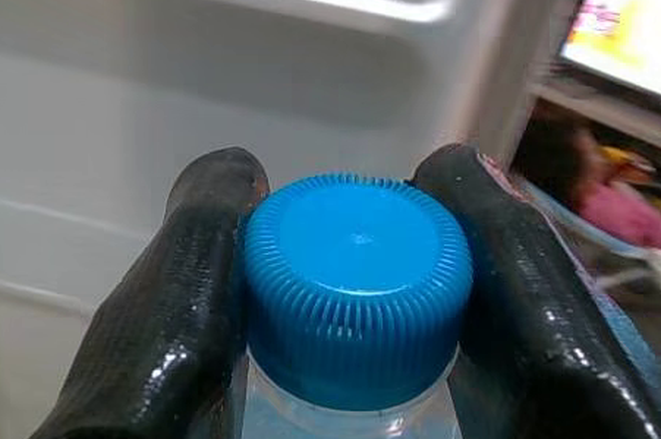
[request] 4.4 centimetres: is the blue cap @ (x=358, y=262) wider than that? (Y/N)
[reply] N
